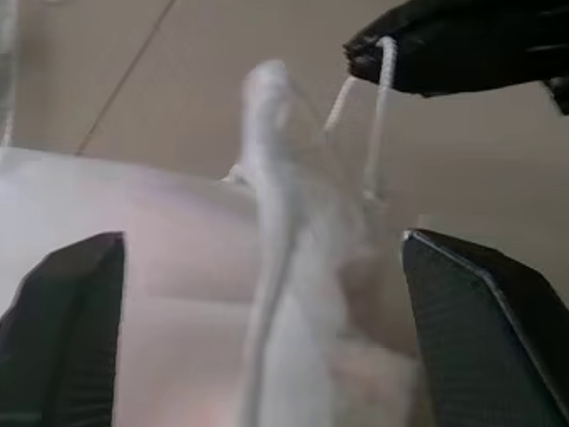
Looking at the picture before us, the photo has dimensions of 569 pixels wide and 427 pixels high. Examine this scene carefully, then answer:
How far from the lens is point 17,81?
0.33 metres

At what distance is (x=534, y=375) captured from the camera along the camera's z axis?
0.222 feet

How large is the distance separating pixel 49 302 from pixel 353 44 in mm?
160

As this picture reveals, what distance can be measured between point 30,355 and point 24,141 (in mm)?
252

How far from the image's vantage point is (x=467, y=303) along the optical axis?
0.08 m

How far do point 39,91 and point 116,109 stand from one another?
40 mm

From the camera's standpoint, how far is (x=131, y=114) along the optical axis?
0.33 meters

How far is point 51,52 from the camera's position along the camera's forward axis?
35.7 centimetres

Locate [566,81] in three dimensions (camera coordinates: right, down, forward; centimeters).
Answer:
(8.8, -4.2, 22.0)

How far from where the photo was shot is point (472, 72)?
21.2cm

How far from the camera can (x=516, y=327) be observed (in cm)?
7.2

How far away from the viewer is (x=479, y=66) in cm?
21.1

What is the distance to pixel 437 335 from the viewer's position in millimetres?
92

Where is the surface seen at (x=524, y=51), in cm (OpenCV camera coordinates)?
(7.2, -4.9, 21.1)

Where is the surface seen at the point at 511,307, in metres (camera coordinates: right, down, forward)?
(0.024, 0.010, 0.075)

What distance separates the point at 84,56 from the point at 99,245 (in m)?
0.30
